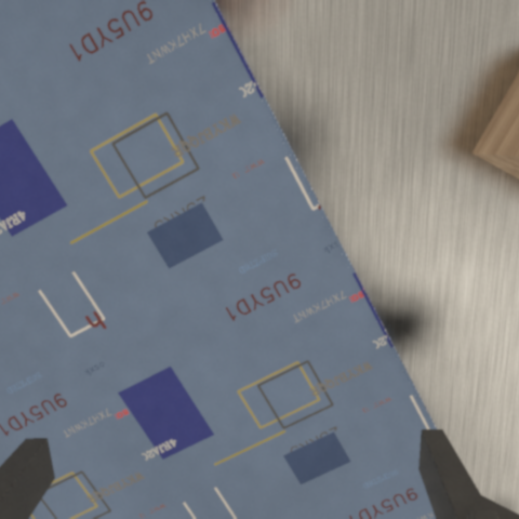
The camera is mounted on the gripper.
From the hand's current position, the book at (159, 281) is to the left.
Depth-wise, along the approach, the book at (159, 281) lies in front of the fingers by twenty-four millimetres.
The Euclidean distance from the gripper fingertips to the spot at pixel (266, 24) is one hundred thirty millimetres.
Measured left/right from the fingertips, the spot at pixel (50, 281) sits sixty millimetres to the left.
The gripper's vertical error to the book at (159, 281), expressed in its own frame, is forty-six millimetres up.
